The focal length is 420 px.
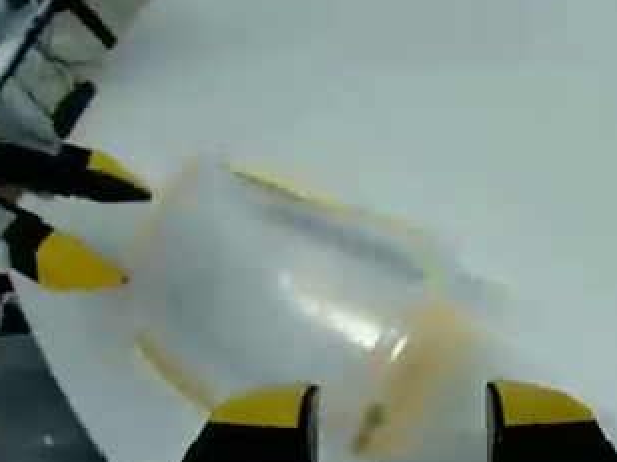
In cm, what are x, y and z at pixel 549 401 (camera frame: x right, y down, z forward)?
(5.6, 4.4, 8.6)

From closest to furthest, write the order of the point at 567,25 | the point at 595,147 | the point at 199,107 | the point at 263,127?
the point at 595,147, the point at 567,25, the point at 263,127, the point at 199,107

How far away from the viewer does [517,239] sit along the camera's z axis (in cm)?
20.4

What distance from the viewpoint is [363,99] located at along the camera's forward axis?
0.976 feet

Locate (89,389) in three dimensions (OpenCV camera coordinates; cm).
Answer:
(-20.5, 14.5, 33.3)

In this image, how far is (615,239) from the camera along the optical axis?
0.175 metres

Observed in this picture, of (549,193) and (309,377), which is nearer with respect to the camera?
(549,193)

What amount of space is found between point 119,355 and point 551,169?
350mm

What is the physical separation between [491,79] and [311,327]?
0.647 ft

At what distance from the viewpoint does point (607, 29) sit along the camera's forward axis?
0.216 m

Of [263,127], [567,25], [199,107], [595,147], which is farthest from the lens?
[199,107]

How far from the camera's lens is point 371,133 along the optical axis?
0.921 feet

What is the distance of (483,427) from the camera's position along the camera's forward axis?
17.8 centimetres

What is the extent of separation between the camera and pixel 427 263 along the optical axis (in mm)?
226

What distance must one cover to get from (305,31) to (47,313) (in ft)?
1.363

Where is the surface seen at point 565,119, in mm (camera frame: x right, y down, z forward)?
(151, -65, 212)

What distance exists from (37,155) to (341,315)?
0.714 feet

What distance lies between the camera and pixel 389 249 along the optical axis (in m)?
0.241

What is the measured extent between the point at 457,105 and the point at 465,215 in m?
0.080

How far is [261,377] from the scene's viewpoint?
25.1cm

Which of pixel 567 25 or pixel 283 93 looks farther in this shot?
pixel 283 93

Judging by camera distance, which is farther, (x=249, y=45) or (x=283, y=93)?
(x=249, y=45)

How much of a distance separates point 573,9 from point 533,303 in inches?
8.77
